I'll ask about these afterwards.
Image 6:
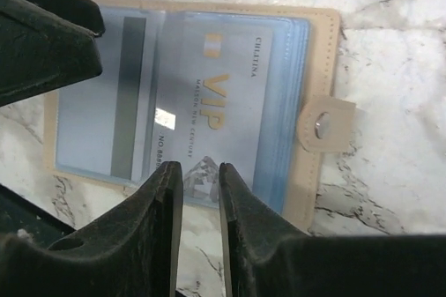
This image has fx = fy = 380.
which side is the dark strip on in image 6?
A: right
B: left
B

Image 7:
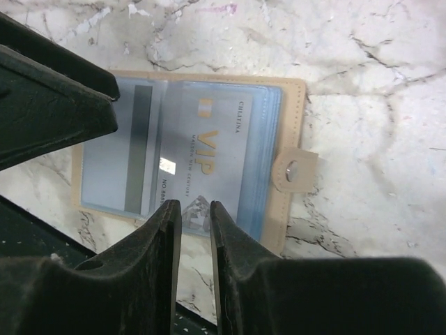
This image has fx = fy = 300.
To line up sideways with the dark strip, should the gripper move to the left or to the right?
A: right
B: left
B

